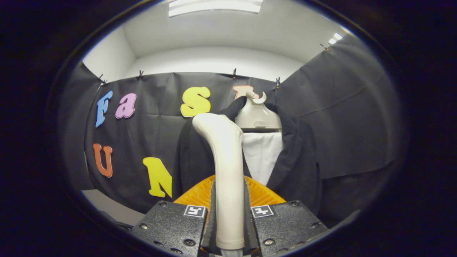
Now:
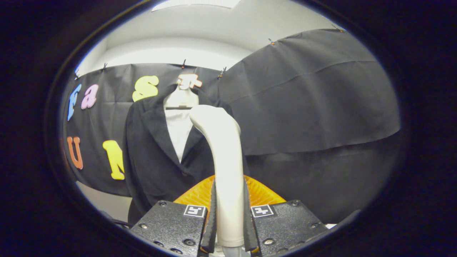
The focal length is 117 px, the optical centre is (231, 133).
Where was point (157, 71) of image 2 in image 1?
[206, 82]
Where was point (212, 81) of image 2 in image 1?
[269, 94]
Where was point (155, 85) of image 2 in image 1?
[207, 98]
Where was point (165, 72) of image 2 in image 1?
[216, 83]
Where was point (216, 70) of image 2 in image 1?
[272, 81]
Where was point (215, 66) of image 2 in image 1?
[270, 77]
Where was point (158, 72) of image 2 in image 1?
[207, 82]
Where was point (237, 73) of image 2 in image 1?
[299, 84]
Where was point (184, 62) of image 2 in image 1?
[234, 71]
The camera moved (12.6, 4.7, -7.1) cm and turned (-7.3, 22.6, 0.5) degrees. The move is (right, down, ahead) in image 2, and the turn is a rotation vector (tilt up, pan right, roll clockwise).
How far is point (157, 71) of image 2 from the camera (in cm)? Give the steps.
In image 1: (206, 82)
Lens distortion: too large to triangulate
Depth by eye ≈ 63.1 cm
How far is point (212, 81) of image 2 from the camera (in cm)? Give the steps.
In image 1: (269, 94)
Lens distortion: too large to triangulate
Depth by eye ≈ 91.9 cm
